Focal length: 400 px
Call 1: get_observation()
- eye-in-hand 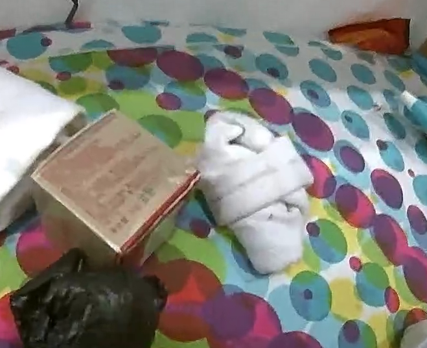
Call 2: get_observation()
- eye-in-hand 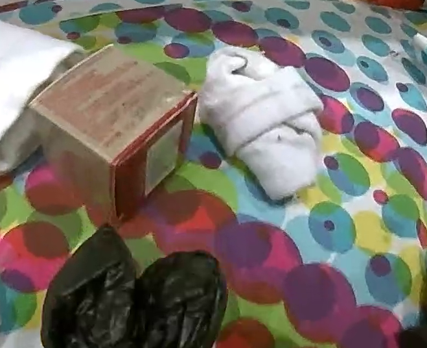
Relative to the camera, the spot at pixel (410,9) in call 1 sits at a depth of 0.308m.
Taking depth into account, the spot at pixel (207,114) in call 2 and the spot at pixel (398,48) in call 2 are 0.191m apart.
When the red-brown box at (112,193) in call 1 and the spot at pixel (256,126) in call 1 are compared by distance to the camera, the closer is the red-brown box at (112,193) in call 1.
